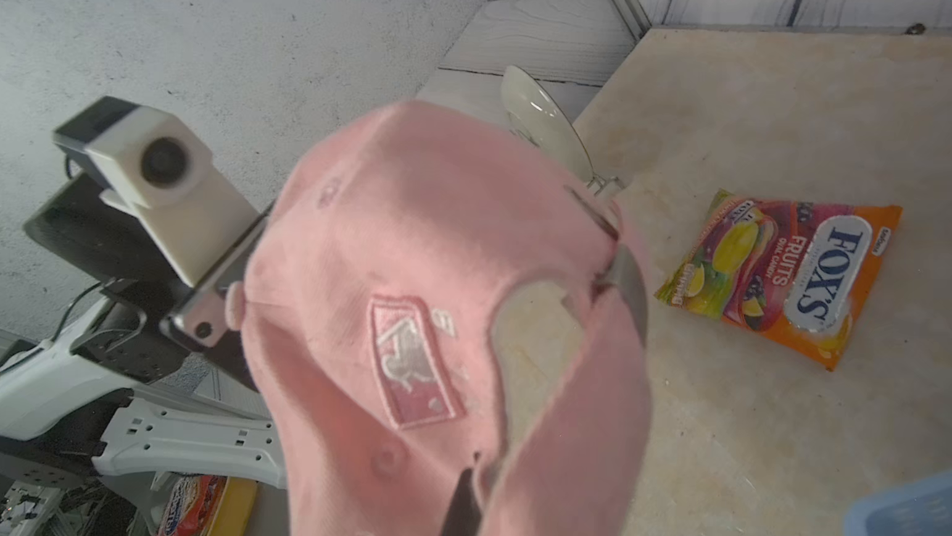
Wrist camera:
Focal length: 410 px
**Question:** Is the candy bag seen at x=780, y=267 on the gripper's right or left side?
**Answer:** right

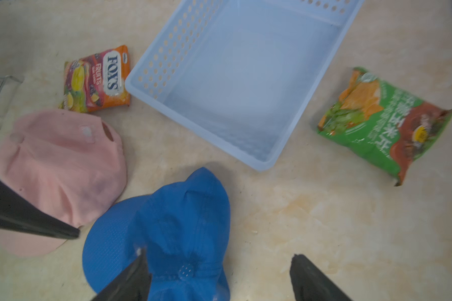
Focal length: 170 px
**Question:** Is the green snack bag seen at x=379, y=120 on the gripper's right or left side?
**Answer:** right

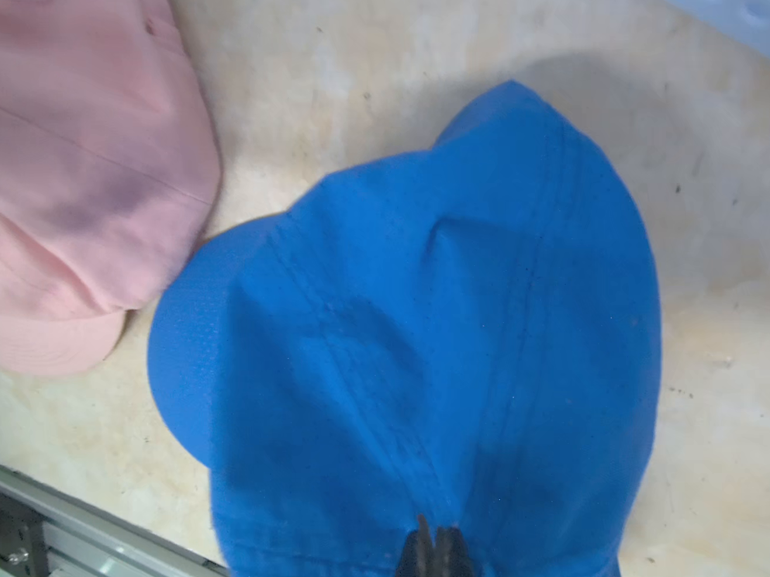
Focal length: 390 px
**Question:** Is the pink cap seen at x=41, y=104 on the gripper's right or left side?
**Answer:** left

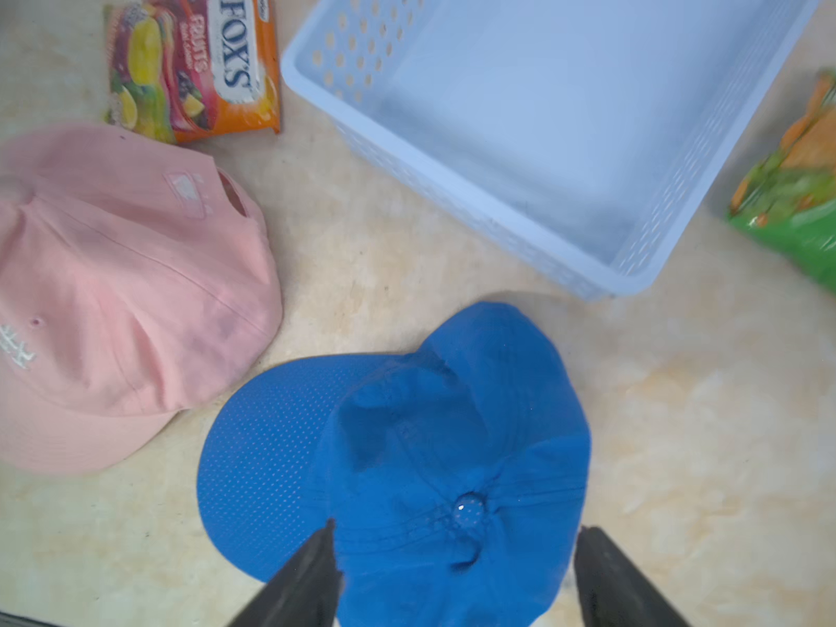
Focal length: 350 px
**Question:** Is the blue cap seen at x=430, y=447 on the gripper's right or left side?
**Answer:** left

